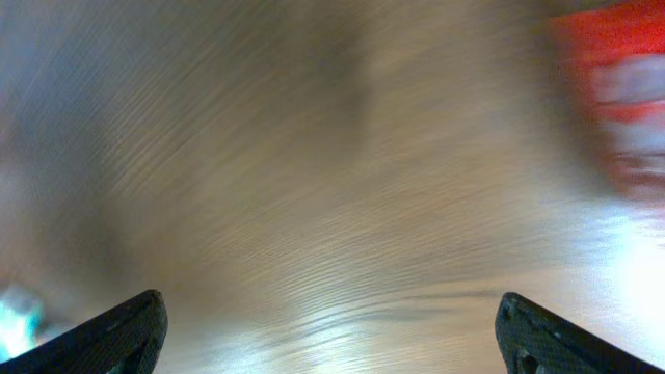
Please give distance of point (313, 345) from point (618, 41). Report lengths in centimeters.
Roughly 24.4 centimetres.

need distance point (84, 336) to point (209, 265)
Report lengths in centimeters.
Roughly 19.8 centimetres.

what depth is point (238, 170) at
Report lengths in centimeters.
Roughly 21.5 centimetres.

From the camera, how far is point (313, 345) (centimeters)?
Roughly 24.8 centimetres.

Find the depth of point (472, 77). Report lengths in centimeters.
Roughly 15.1 centimetres.

